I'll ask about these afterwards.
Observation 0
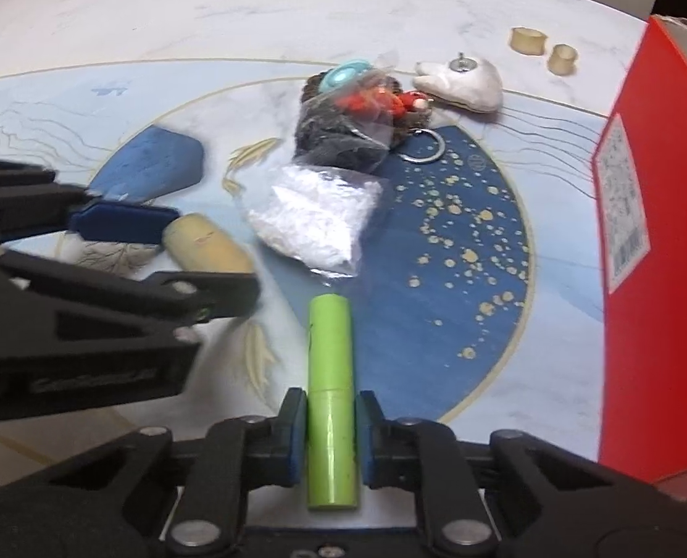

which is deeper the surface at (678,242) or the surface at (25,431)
the surface at (25,431)
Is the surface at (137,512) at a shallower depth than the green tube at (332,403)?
yes
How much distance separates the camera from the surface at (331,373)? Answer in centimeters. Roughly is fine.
roughly 15cm
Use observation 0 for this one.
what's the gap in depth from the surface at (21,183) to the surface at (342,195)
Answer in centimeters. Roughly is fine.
roughly 6cm
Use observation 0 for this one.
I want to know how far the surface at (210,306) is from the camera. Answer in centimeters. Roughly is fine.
roughly 15cm
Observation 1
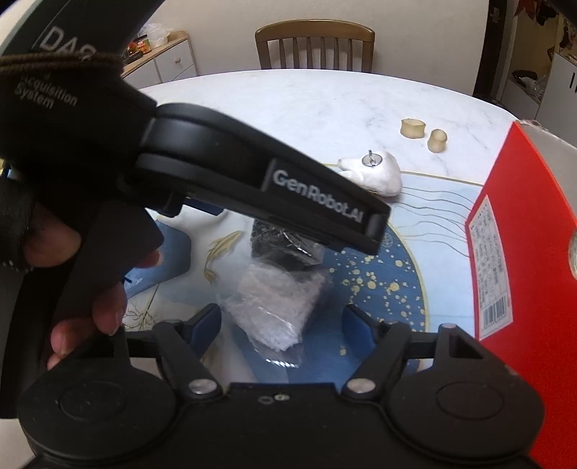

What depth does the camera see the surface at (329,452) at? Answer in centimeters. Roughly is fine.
roughly 4cm
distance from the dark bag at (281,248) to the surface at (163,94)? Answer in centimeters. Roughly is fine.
roughly 48cm
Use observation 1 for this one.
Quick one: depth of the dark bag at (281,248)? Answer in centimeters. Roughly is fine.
roughly 16cm
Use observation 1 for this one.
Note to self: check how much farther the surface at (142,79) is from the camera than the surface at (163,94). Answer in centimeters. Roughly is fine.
roughly 24cm
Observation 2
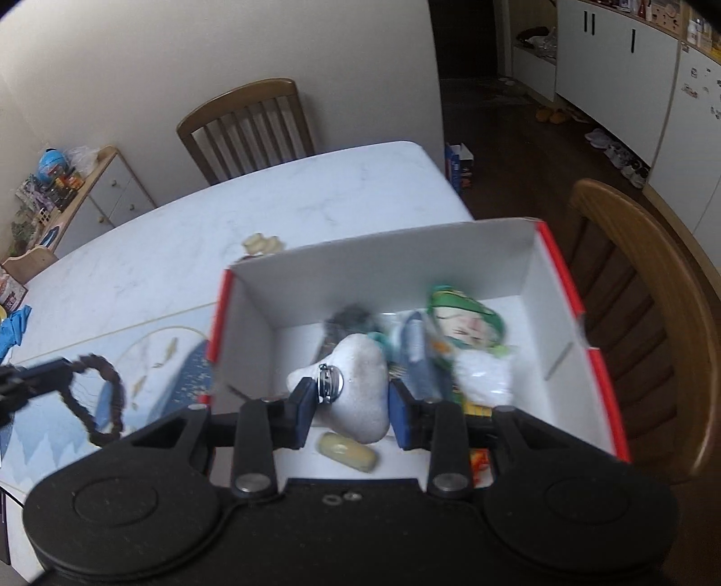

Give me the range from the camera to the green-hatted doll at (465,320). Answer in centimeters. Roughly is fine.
roughly 28cm
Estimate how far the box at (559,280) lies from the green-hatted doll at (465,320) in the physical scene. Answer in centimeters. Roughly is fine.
roughly 9cm
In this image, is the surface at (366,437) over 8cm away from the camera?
yes
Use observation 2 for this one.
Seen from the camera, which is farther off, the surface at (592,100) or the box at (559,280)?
the surface at (592,100)
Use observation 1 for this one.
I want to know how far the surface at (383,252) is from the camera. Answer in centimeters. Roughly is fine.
roughly 19cm
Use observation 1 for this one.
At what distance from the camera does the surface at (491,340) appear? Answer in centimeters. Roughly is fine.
roughly 12cm
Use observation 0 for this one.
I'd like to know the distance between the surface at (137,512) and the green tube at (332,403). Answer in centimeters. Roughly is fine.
roughly 8cm
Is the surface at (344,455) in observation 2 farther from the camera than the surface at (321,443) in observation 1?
yes
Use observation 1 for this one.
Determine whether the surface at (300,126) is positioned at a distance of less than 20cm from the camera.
no
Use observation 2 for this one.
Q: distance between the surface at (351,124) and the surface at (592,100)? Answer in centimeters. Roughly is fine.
roughly 165cm
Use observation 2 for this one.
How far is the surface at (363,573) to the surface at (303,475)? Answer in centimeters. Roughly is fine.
roughly 27cm
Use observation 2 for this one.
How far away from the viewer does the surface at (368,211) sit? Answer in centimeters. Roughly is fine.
roughly 45cm
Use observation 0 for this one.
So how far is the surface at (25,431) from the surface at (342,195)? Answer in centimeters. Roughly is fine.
roughly 18cm
